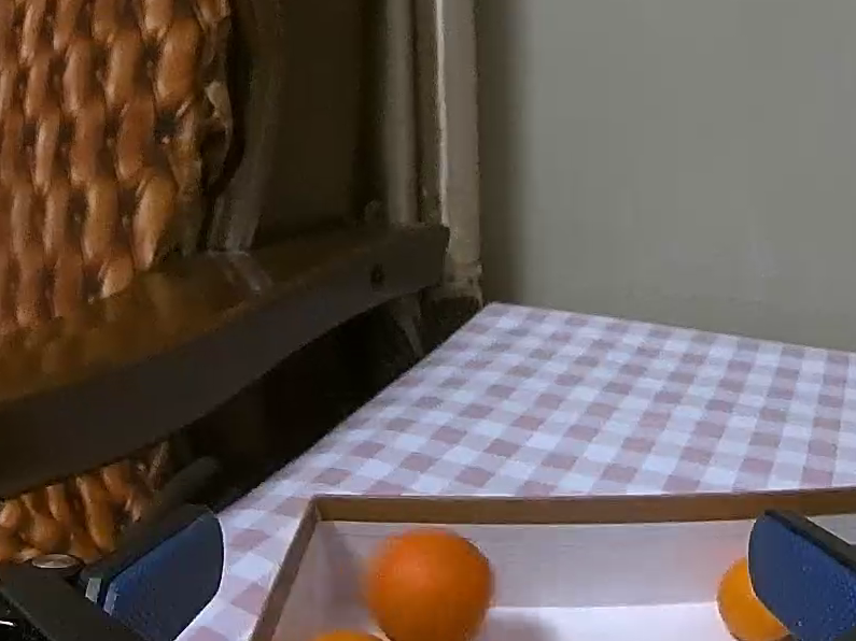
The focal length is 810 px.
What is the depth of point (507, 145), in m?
0.600
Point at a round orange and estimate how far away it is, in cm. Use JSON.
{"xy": [425, 583], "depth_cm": 22.9}
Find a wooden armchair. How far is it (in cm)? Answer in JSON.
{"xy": [48, 200], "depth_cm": 50.8}
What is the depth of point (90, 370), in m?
0.295
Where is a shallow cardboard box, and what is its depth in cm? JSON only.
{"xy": [605, 588], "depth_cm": 26.0}
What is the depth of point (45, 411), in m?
0.273
